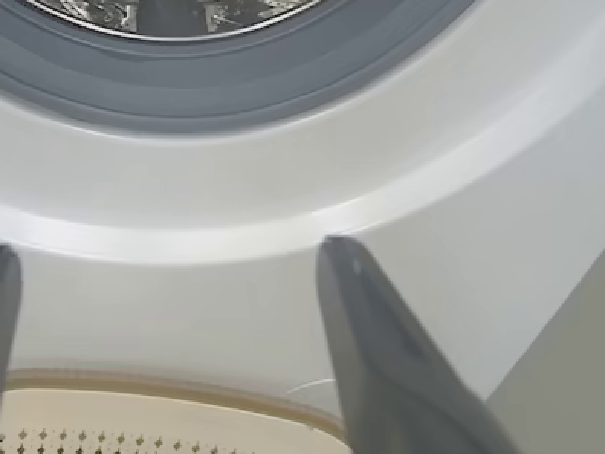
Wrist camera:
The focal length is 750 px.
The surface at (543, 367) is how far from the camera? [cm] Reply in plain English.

I'd estimate 76.9 cm.

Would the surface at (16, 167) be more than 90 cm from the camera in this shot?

No

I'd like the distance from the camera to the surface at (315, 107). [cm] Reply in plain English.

Somewhere near 38.2 cm.

